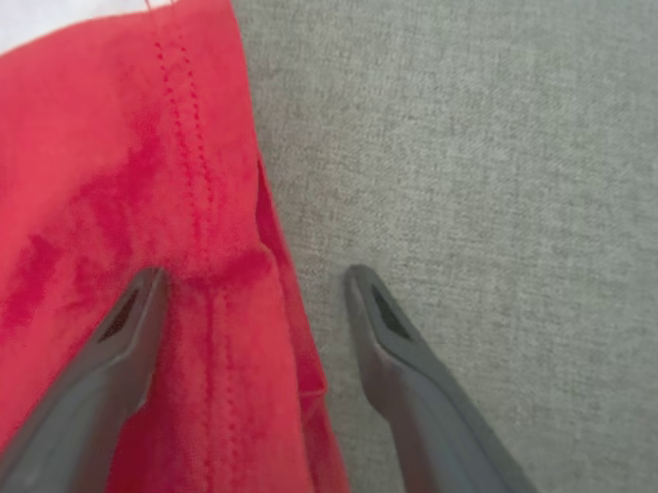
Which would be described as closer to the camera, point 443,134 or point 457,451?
point 457,451

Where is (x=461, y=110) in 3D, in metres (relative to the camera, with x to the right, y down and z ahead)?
(0.030, -0.031, 0.109)

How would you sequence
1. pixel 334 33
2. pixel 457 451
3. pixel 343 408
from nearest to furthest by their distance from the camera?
pixel 457 451 < pixel 343 408 < pixel 334 33

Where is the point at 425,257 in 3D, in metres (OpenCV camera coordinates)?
(0.020, 0.002, 0.100)

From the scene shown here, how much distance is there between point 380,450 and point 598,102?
0.09 meters

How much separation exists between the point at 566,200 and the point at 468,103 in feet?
0.10

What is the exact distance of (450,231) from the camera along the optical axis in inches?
4.01

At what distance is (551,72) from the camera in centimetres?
11.4

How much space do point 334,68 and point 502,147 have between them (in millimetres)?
42

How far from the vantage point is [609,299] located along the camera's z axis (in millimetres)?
100

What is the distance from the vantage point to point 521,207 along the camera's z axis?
0.10 meters

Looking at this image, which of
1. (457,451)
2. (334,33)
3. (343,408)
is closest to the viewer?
(457,451)

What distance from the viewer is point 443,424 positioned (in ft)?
0.23

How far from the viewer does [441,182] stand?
10.4 cm

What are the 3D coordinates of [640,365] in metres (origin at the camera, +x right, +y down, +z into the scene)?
(0.063, 0.024, 0.098)

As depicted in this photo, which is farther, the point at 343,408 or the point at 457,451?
the point at 343,408

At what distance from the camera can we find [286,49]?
10.8 centimetres

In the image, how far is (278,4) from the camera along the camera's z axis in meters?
0.11

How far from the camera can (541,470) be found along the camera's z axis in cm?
9.1

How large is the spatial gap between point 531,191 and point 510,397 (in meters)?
0.04

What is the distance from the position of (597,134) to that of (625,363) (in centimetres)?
5.1

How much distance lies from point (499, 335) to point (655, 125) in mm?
64

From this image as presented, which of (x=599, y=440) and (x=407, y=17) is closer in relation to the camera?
(x=599, y=440)
